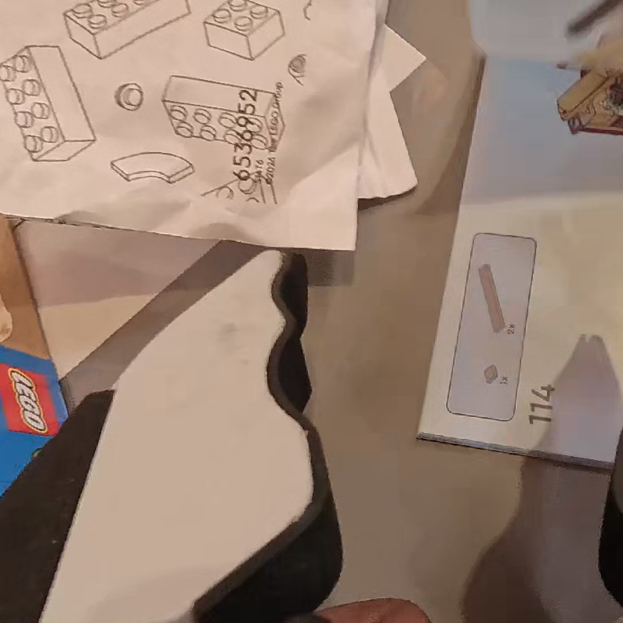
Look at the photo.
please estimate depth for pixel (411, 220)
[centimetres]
19.3 cm
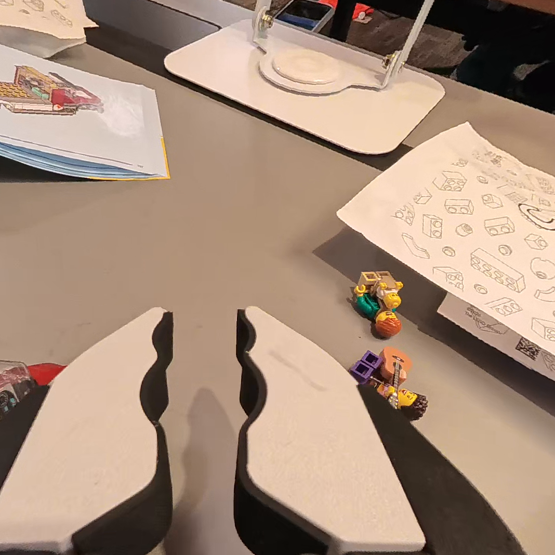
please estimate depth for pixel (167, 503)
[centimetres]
7.1 cm
